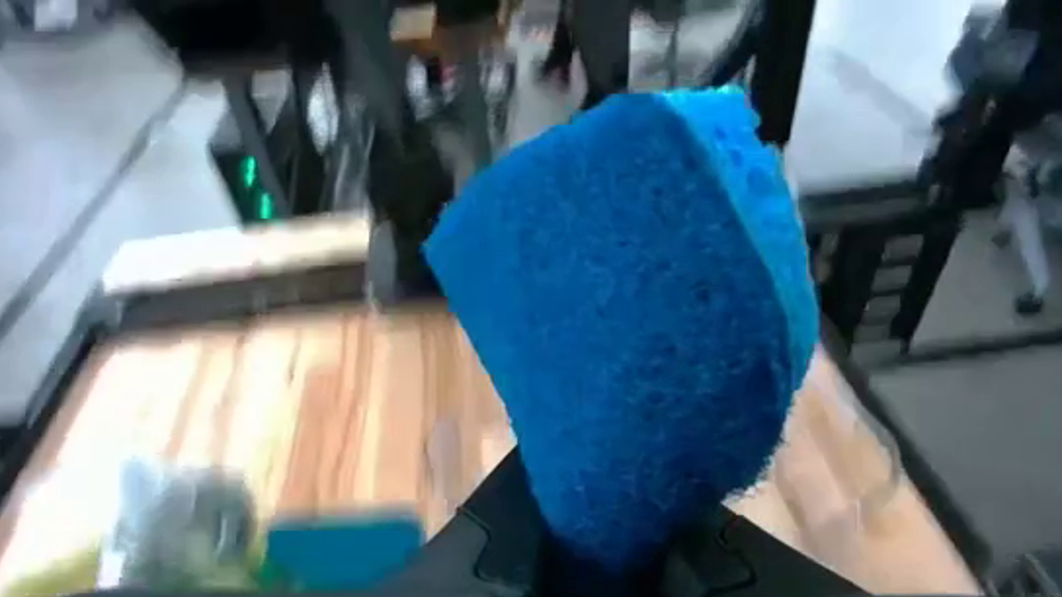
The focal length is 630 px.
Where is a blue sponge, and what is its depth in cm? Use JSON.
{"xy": [617, 246], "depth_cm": 6.9}
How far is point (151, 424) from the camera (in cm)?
58.9
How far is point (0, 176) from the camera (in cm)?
315.9
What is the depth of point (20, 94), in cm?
405.7
